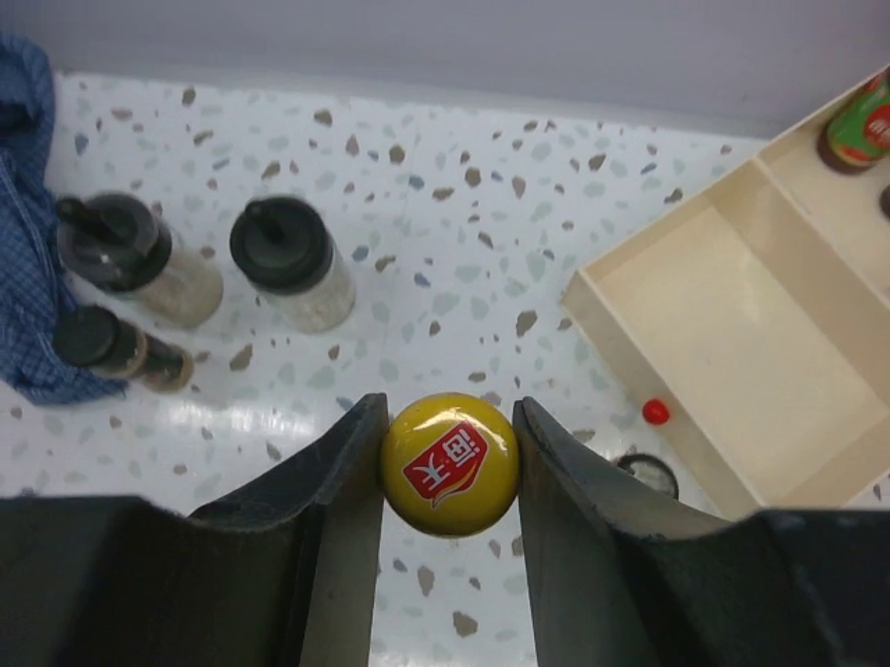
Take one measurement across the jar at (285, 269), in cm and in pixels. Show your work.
Real span ≈ 5.7 cm
Edge pixels: (260, 290), (330, 234)
Span in the image = √((330 − 260)² + (290 − 234)²) = 90 px
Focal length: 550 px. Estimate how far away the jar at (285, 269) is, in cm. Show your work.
Depth = focal length × real span ÷ span in the image = 550 × 5.7 ÷ 90 = 34.8 cm
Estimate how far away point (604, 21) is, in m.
0.425
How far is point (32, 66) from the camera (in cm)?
48.5
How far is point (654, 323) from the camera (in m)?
0.442
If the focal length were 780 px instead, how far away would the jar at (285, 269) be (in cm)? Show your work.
Depth = focal length × real span ÷ span in the image = 780 × 5.7 ÷ 90 = 49.4 cm
